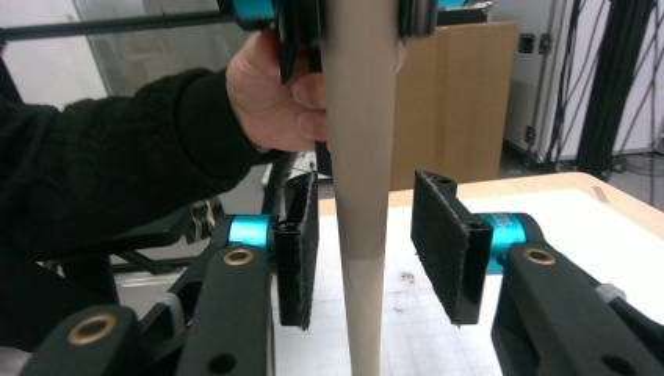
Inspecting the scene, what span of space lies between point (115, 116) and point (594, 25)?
2101 millimetres

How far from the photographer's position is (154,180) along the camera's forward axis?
26.1 centimetres

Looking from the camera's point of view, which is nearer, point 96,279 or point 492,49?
point 96,279

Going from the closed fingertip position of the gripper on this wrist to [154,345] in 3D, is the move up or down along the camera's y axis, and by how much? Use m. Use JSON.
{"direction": "down", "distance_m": 0.021}

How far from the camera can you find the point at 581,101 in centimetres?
154.1

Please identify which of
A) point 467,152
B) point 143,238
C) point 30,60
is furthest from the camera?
point 30,60

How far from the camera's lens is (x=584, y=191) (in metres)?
0.588

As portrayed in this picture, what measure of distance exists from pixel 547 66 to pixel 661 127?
85.2 cm

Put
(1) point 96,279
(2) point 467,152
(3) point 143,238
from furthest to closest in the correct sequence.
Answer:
(2) point 467,152
(1) point 96,279
(3) point 143,238

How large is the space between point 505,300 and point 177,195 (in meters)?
0.256

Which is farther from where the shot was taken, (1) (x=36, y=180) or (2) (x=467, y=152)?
(2) (x=467, y=152)

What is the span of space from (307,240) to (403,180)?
203.2cm

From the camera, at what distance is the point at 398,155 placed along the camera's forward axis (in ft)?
6.546

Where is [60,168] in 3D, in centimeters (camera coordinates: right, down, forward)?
(-21.9, -1.5, 27.2)

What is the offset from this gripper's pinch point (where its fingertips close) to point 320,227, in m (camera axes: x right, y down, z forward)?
(-0.027, 0.058, 0.431)

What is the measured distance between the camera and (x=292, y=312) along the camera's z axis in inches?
3.25

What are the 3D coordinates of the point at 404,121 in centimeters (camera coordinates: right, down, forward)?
(40.8, -36.9, 190.3)

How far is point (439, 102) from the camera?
1.859m

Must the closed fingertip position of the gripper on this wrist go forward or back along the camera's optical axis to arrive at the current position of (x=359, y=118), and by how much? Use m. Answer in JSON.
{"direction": "back", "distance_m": 0.032}

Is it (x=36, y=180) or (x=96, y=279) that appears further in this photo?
(x=96, y=279)

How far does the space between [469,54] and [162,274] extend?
1.860 meters

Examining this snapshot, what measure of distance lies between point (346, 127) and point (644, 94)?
8.287 feet

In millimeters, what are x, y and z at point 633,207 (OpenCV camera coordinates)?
(468, 31, 524)

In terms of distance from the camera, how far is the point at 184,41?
80.96 inches

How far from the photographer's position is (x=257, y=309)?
0.178ft

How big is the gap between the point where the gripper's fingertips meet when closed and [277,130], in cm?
12.4

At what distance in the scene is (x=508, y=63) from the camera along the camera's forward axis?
5.853 ft
